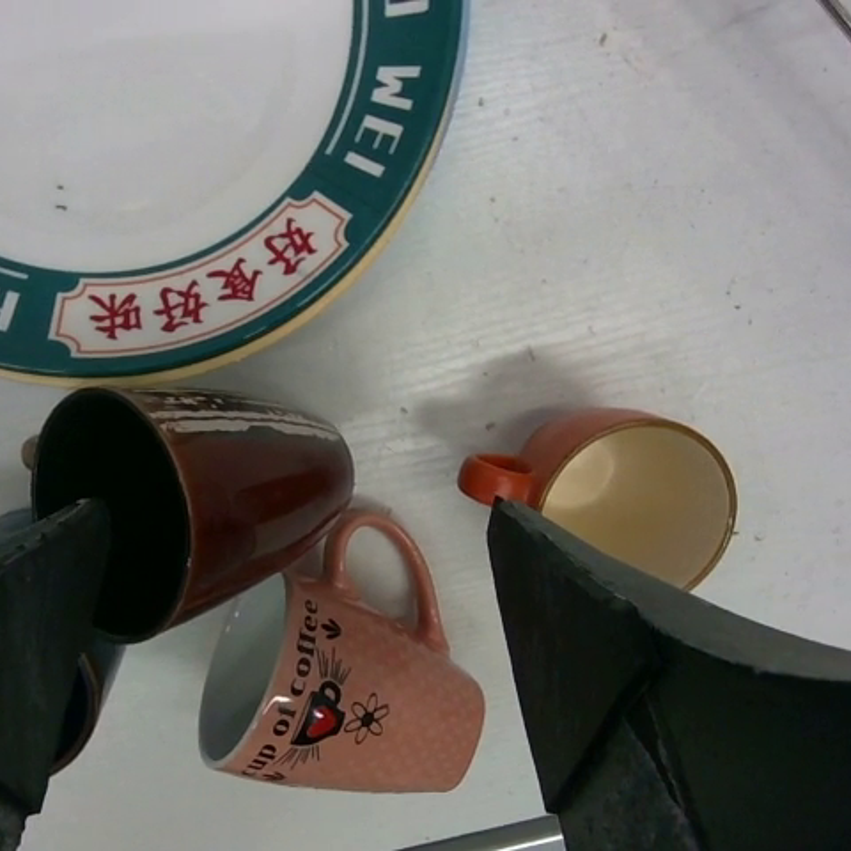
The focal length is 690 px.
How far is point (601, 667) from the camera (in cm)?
8.8
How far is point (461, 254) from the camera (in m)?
0.238
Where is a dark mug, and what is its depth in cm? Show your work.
Position in the image: (222, 486)
Edges: (142, 390), (249, 588)
Size in pixels = √((249 − 142)² + (588 − 390)²) = 225 px
Actual size ≈ 5.9 cm
Depth = focal length × actual size ÷ size in pixels = 690 × 5.9 ÷ 225 = 18.1 cm
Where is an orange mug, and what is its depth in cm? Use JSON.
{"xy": [628, 479], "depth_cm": 25.2}
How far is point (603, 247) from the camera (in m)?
0.240
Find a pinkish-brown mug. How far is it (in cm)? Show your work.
Position in the image: (328, 695)
Edges: (335, 787), (360, 510)
Size in pixels = √((360 − 335)² + (787 − 510)²) = 278 px
Actual size ≈ 9.2 cm
Depth = focal length × actual size ÷ size in pixels = 690 × 9.2 ÷ 278 = 22.8 cm
